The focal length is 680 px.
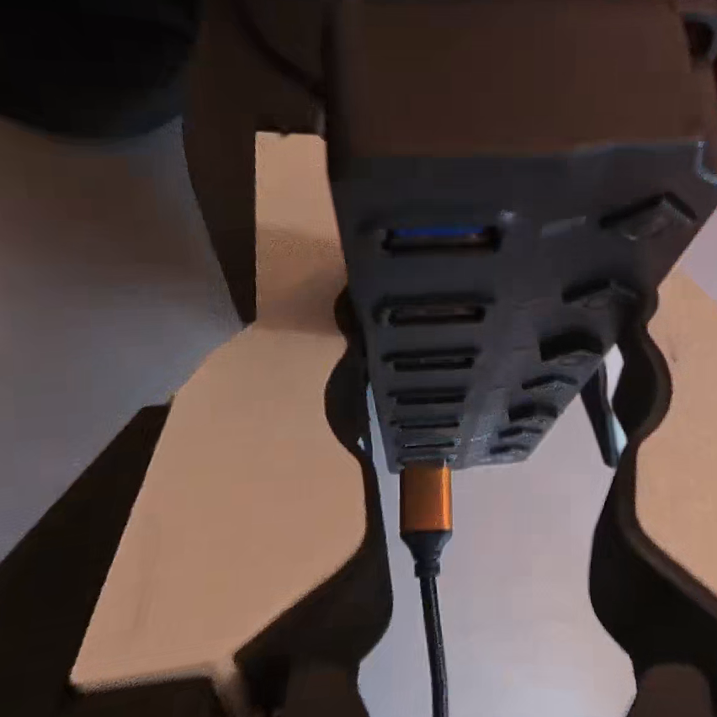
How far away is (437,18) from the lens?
7.0 centimetres

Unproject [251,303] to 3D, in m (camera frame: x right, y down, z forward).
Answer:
(-0.020, -0.012, 0.151)

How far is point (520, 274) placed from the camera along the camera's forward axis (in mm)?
89

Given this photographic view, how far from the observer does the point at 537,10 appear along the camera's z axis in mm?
69

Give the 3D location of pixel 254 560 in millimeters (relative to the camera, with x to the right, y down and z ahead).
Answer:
(-9, 21, 76)

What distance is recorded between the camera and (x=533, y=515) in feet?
0.91

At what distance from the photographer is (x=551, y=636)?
0.27 meters

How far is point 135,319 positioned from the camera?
28.6 cm

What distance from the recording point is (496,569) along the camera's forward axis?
0.27 m

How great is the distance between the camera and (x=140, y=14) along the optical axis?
27.3 centimetres

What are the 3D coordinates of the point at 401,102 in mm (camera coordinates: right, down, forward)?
(5, -26, 68)

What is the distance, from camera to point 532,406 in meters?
0.14
